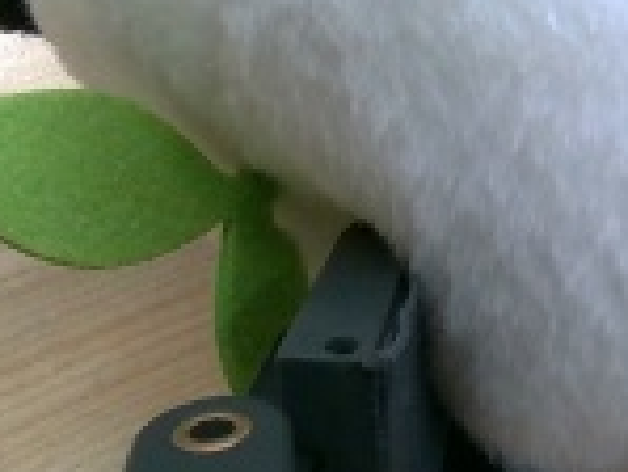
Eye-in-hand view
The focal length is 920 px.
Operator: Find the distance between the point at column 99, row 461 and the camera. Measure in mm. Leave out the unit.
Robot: 145
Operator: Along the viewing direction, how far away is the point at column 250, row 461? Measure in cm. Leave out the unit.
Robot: 6.9
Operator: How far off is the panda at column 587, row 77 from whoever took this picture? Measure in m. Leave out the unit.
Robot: 0.073
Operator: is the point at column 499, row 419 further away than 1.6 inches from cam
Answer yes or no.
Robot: Yes.
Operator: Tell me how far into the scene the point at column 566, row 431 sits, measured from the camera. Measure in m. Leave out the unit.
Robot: 0.083
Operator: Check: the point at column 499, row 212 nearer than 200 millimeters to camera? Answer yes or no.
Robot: Yes.
